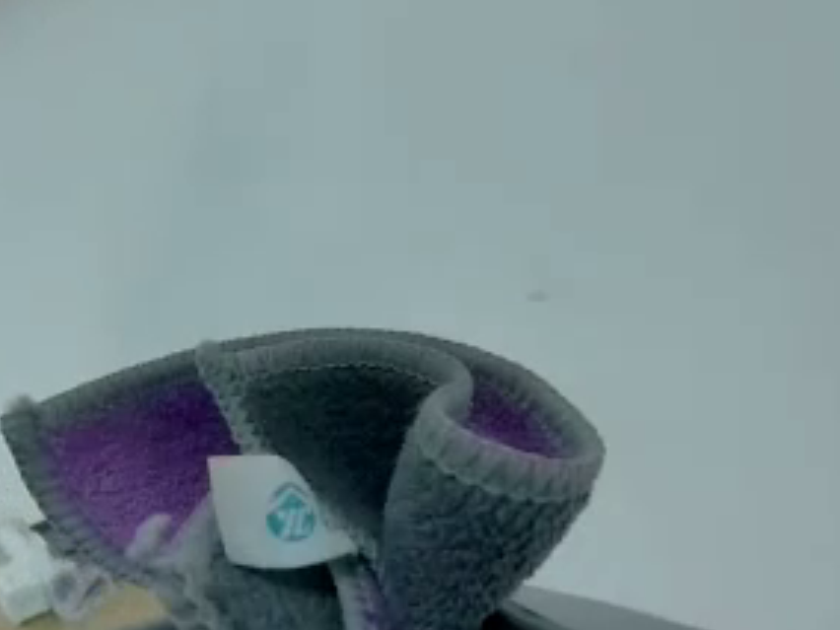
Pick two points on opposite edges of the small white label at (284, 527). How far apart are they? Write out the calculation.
True span ≈ 1.9 cm
Edges: (277, 456), (288, 568)
Span in pixels = √((288 - 277)² + (568 - 456)²) = 113 px
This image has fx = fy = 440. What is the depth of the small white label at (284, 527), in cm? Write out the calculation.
Depth = focal length · true span / span in pixels = 440 · 1.9 / 113 = 7.4 cm
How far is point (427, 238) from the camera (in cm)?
49.9
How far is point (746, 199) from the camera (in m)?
0.38
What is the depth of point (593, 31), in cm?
42.1
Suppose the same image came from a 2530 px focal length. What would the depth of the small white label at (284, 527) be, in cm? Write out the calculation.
Depth = focal length · true span / span in pixels = 2530 · 1.9 / 113 = 42.5 cm
